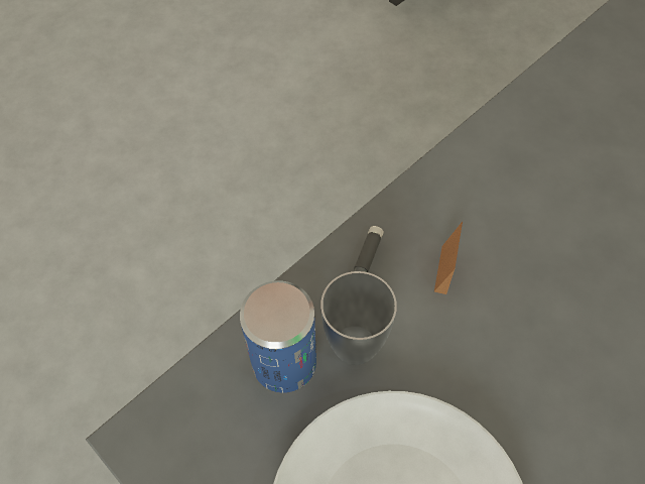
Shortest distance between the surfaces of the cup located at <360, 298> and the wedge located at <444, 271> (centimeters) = 8
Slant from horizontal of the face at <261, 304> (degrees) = 0
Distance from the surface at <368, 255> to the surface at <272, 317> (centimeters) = 19
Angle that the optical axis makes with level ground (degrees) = 58
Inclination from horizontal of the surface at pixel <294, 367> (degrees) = 90
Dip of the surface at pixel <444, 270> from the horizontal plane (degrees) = 77
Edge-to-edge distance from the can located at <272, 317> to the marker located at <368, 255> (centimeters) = 6
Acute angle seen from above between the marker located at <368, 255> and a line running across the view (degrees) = 69
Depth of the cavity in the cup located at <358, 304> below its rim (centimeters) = 9
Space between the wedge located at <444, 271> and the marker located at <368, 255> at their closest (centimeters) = 7
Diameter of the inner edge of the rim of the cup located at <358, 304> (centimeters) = 7
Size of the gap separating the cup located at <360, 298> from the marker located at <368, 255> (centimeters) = 2
